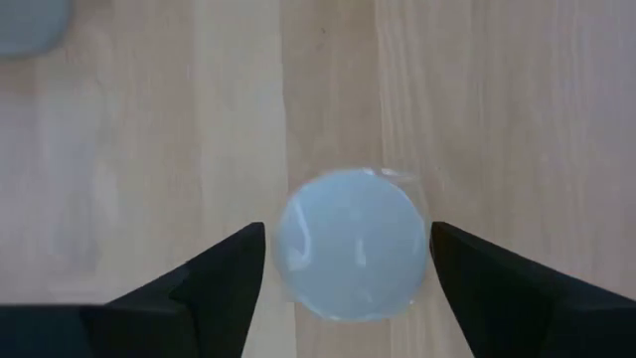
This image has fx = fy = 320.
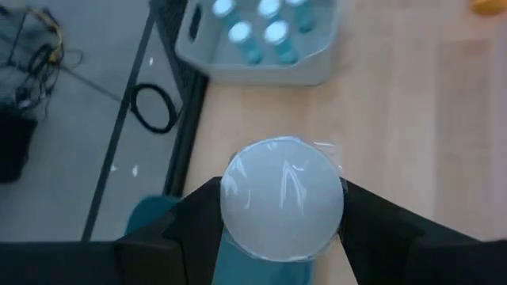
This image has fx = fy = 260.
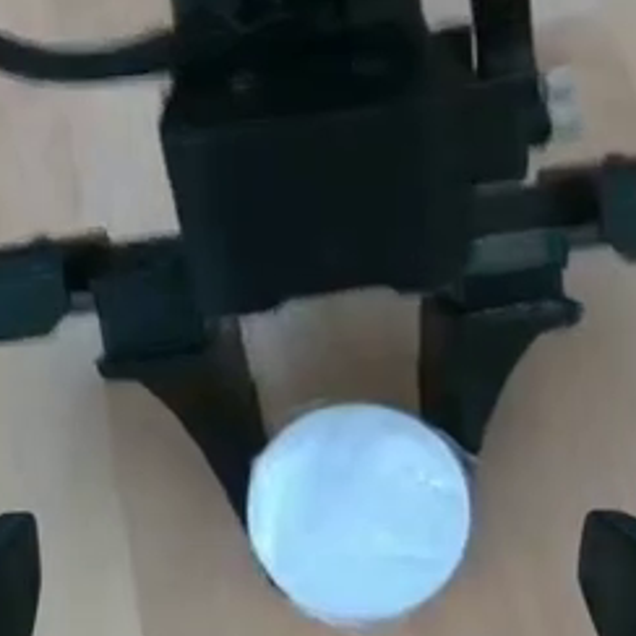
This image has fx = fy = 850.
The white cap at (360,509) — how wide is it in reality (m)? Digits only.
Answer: 0.046
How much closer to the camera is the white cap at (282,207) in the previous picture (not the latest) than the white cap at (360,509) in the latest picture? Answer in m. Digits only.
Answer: 0.084
